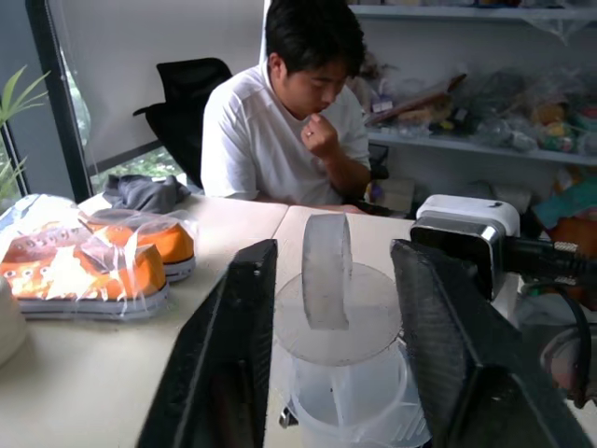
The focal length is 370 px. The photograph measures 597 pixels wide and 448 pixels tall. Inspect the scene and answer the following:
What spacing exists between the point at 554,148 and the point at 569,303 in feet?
4.854

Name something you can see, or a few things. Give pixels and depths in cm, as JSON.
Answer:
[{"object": "plunger", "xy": [327, 271], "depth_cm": 9.8}, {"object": "white shirt", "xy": [280, 130], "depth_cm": 91.6}]

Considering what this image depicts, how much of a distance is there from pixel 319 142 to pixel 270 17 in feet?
0.951

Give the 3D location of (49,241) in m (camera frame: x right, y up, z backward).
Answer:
(-0.299, -0.018, -0.452)

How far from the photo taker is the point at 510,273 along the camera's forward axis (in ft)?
0.567

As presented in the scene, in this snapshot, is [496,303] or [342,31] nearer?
[496,303]

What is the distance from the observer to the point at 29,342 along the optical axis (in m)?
0.389

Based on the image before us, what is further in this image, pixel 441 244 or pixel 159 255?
pixel 159 255

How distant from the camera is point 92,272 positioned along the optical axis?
428 mm

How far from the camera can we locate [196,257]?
0.551 meters

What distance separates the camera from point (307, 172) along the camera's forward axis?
98.9 cm

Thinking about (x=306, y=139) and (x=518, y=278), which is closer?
(x=518, y=278)

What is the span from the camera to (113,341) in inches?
15.58

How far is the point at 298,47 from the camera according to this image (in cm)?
78.0

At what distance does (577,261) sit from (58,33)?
1.120 meters

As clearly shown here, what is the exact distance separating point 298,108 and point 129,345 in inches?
26.46

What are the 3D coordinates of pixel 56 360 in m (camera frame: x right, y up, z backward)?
(-0.239, -0.135, -0.370)

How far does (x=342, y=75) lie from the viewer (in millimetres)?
813
